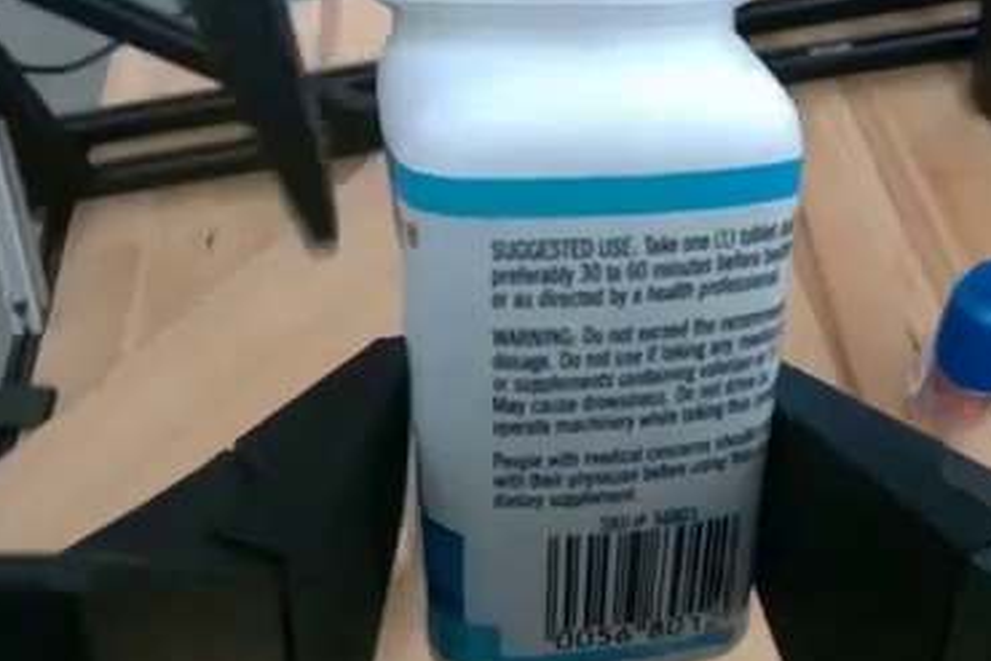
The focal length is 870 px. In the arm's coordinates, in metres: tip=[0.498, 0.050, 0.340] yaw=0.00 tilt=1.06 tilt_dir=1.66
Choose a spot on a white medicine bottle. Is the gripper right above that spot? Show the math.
White medicine bottle: pixel (579, 194)
Where the gripper would land: (571, 369)
Gap right in the image ≈ 0.004 m
Gap up in the image ≈ -0.006 m (measured parallel to the ground, though from here the point appears above the landing spot)
Image right, in the arm's axes = (cos(yaw), sin(yaw)) = (cos(0.00), sin(0.00)) = (1.000, 0.000)
Image up, in the arm's axes = (-sin(yaw), cos(yaw)) = (0.000, 1.000)
Move = gap right × image right + gap up × image up = 0.004 × (1.000, 0.000) + (-0.006) × (0.000, 1.000) = (0.004, -0.006) m
Goal = tip + move = (0.498, 0.050) + (0.004, -0.006) = (0.502, 0.044) m
Length of the move = √(0.004² + (-0.006)²) = 0.007 m
Lined up (within 0.02 m)? 0.007 < 0.02, so yes
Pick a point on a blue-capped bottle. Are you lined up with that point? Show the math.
Blue-capped bottle: pixel (986, 349)
Where the gripper would land: (571, 369)
Gap right in the image ≈ 0.170 m
Gap up in the image ≈ 0.144 m
Image right, in the arm's axes = (cos(yaw), sin(yaw)) = (cos(0.00), sin(0.00)) = (1.000, 0.000)
Image up, in the arm's axes = (-sin(yaw), cos(yaw)) = (0.000, 1.000)
Move = gap right × image right + gap up × image up = 0.170 × (1.000, 0.000) + 0.144 × (0.000, 1.000) = (0.170, 0.144) m
Goal = tip + move = (0.498, 0.050) + (0.170, 0.144) = (0.668, 0.194) m
Length of the move = √(0.170² + 0.144²) = 0.223 m
Lined up (within 0.02 m)? 0.223 ≥ 0.02, so no
